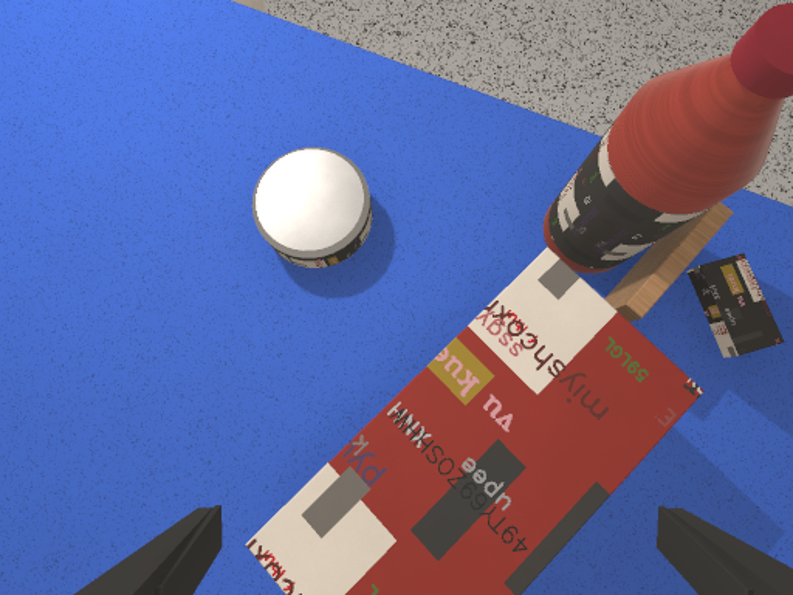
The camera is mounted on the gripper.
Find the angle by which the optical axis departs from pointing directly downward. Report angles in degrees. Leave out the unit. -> 12
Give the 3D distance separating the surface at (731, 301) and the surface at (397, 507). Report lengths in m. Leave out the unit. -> 0.27
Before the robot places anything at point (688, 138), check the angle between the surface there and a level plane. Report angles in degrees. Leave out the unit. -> 62
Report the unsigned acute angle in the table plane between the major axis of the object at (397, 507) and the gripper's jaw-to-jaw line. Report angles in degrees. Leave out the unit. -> 44
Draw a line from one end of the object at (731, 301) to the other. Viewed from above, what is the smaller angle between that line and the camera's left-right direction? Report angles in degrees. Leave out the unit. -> 74
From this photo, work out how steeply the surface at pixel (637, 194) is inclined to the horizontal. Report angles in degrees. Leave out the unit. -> 90
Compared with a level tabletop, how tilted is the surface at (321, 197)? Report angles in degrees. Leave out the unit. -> 0
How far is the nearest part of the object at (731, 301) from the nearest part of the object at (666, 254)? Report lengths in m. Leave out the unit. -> 0.02
